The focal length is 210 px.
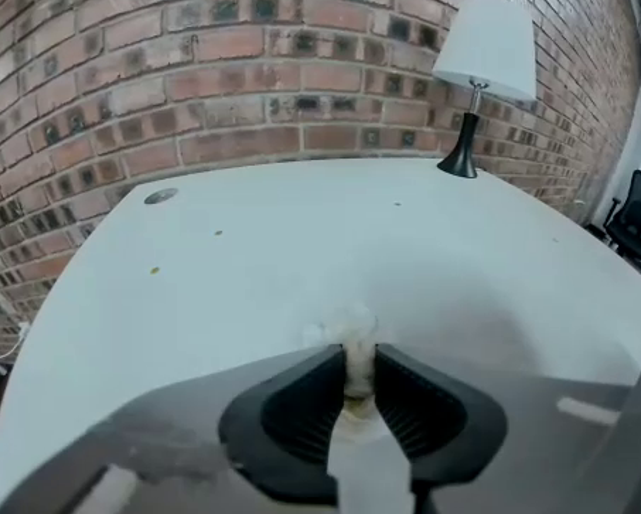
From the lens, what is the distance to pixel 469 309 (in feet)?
0.469

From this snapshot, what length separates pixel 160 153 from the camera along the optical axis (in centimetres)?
34.4

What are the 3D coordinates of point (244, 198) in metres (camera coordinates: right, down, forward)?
(-0.108, -0.079, 0.288)

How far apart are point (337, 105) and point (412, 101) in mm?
179

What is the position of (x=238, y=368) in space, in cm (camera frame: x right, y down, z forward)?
(-5.1, 6.8, 12.2)

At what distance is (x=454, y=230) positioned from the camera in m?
0.224

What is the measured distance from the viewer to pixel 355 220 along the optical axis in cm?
24.3

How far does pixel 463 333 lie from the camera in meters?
0.128

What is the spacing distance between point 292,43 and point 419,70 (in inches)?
10.82

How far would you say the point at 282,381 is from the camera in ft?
0.238

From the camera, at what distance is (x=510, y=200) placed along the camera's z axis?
298mm

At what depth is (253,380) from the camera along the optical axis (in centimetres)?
11.7

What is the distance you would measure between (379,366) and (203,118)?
45.2 cm

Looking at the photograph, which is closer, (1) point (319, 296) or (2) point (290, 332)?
(2) point (290, 332)

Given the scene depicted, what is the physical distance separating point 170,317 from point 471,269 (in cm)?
26.0

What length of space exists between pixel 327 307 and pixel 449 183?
34.8cm

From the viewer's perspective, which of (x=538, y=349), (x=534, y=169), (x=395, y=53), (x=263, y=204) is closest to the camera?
(x=538, y=349)

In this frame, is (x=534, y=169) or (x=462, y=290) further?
(x=534, y=169)

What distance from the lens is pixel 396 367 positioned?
0.083m

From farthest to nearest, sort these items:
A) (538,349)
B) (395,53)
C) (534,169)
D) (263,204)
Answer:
(534,169), (395,53), (263,204), (538,349)

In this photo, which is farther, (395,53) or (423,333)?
(395,53)

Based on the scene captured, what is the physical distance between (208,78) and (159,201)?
0.225 m

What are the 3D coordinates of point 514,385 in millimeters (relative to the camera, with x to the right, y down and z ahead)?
(119, 87, 94)
